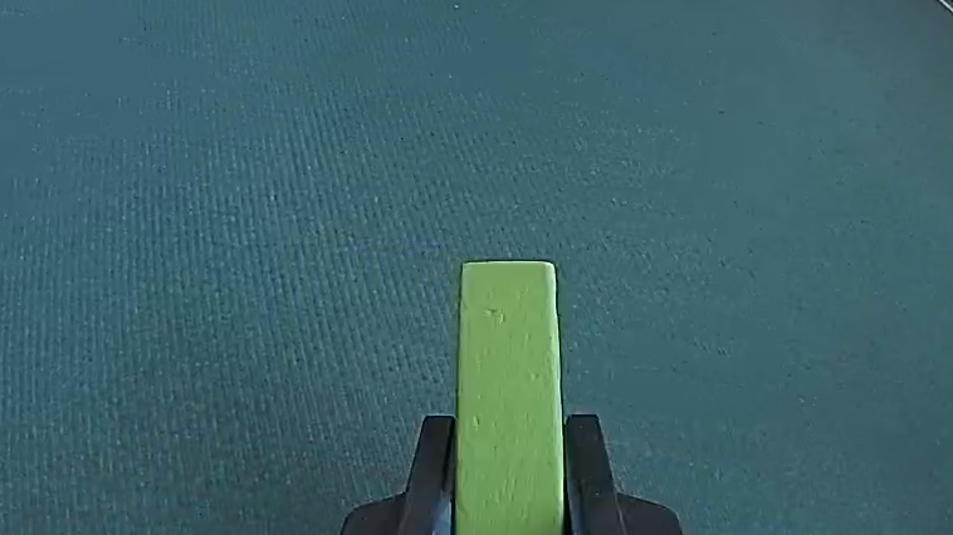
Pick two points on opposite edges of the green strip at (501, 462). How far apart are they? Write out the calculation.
Physical span ≈ 1.4 cm
Edges: (455, 462), (562, 462)
Apparent span = 562 - 455 = 107 px
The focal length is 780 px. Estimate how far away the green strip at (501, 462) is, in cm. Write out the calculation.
Depth = focal length · physical span / apparent span = 780 · 1.4 / 107 = 10.2 cm
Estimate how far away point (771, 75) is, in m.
0.272
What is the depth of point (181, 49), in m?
0.229
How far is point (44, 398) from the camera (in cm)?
14.9
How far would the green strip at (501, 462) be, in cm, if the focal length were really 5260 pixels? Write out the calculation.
Depth = focal length · physical span / apparent span = 5260 · 1.4 / 107 = 68.8 cm
